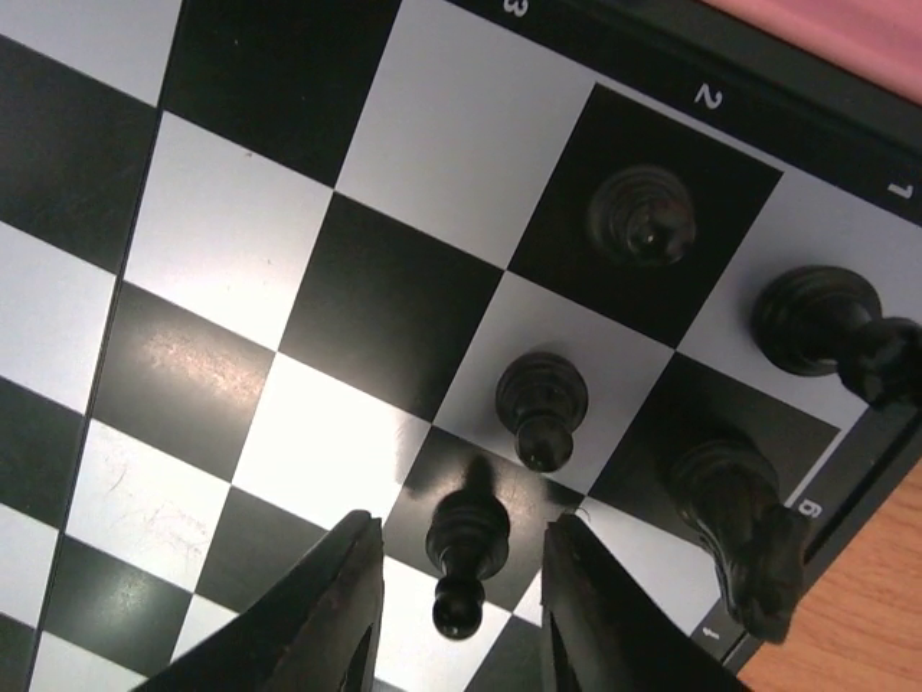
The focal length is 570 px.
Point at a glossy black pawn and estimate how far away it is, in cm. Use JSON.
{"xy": [542, 395], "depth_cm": 8.8}
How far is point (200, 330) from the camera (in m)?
0.105
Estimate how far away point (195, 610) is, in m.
0.126
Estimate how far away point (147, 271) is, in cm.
10.3
